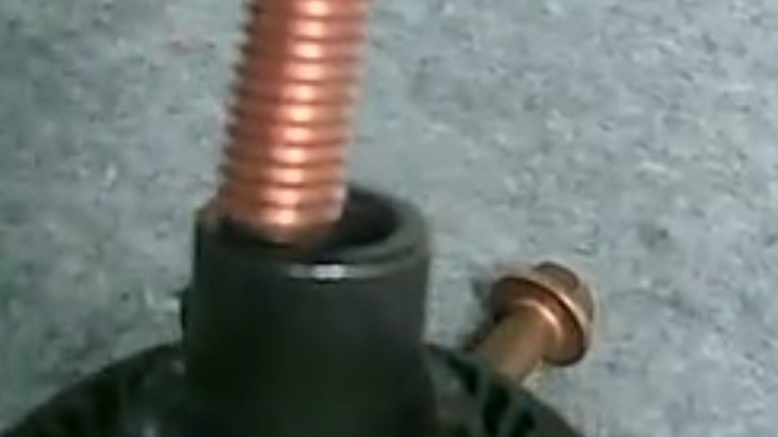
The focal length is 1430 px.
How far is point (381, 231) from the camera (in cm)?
11.1
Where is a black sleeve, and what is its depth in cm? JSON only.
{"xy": [304, 291], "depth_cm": 10.5}
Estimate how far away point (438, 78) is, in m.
0.315
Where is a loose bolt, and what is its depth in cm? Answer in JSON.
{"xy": [530, 311], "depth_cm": 25.7}
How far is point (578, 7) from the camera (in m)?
0.348
